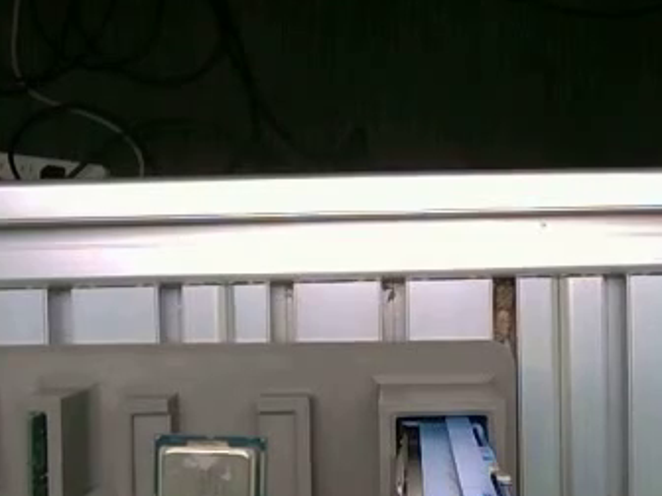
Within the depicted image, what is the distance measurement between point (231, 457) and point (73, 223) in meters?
0.102

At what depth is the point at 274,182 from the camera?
0.284m

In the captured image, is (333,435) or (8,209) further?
(8,209)

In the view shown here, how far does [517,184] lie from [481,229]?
0.068ft

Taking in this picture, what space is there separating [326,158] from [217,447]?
876mm

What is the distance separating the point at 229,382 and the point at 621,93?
959 mm

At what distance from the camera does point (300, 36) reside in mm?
1124

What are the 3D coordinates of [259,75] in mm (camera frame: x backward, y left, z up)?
(-1130, 99, 243)

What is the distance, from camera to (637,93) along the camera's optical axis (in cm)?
107.6

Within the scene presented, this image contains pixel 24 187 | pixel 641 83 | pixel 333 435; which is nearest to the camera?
pixel 333 435

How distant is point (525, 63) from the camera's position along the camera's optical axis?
109.1 cm

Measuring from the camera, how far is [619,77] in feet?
3.538

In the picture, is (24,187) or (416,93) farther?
(416,93)

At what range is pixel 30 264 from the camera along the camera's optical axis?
291 mm

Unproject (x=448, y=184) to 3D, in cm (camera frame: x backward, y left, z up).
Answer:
(-27.8, -4.2, 2.3)

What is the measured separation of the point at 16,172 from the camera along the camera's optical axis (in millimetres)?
1098

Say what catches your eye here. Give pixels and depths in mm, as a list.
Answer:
- grey fixture tray (184, 372): 275 mm
- disk (448, 461): 190 mm

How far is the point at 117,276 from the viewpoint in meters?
0.289
